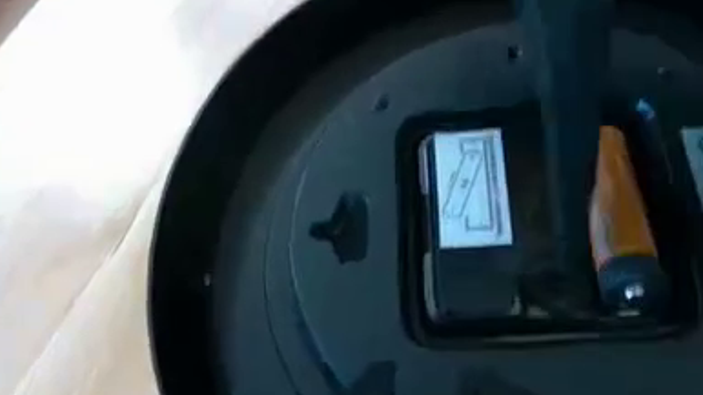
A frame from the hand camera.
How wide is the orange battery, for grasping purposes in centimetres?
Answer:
Around 1.3 centimetres across.
